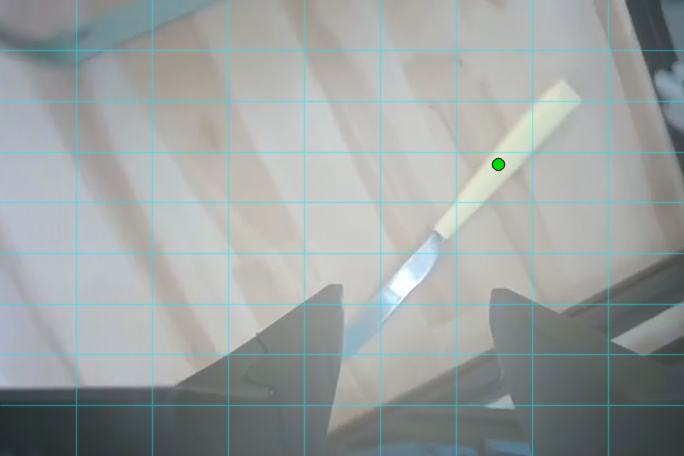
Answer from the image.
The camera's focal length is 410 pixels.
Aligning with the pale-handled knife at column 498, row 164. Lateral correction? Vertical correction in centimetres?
5.7 cm right; 1.1 cm up

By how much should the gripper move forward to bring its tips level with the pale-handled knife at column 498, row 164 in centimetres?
14.0 cm

